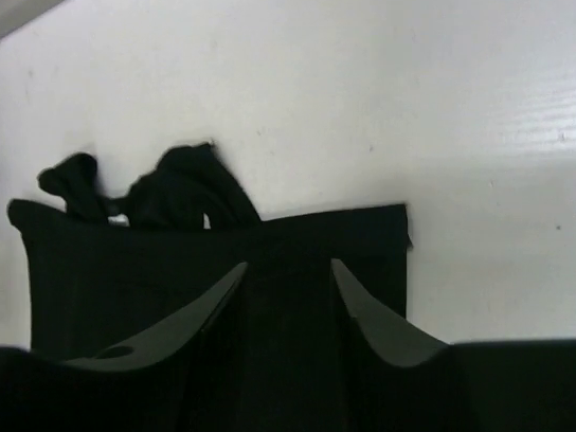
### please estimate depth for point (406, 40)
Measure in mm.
207 millimeters

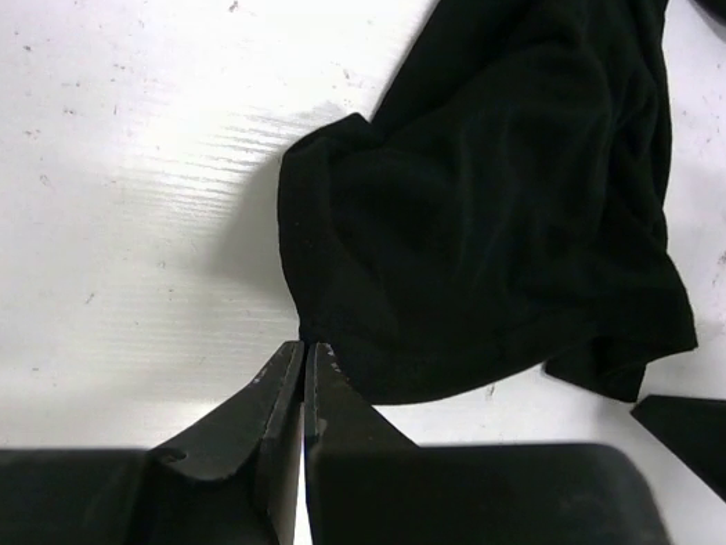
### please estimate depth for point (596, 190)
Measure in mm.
280 millimeters

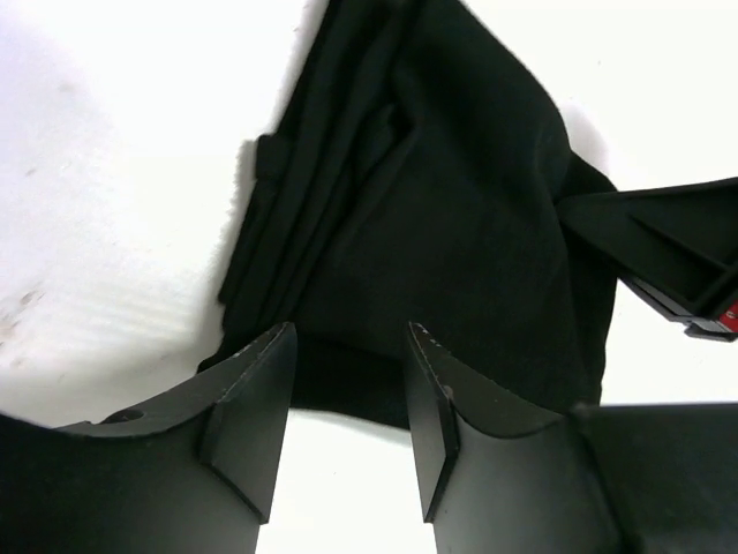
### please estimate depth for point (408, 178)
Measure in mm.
177 millimeters

